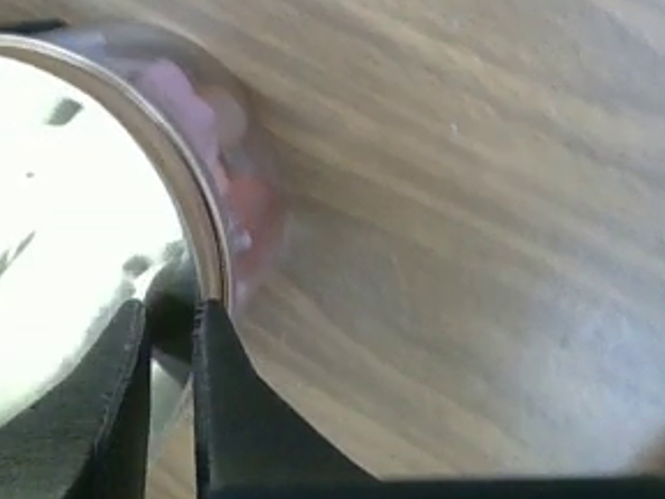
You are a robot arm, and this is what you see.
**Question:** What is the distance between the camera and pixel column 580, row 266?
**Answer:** 20.2 cm

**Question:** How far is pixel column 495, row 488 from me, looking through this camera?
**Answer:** 3.6 cm

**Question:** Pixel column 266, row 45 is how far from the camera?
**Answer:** 19.8 cm

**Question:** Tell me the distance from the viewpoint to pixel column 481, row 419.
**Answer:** 21.7 cm

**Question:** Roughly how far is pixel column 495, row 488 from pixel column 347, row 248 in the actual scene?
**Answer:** 17.4 cm

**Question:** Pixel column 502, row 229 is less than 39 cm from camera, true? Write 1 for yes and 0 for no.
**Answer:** 1

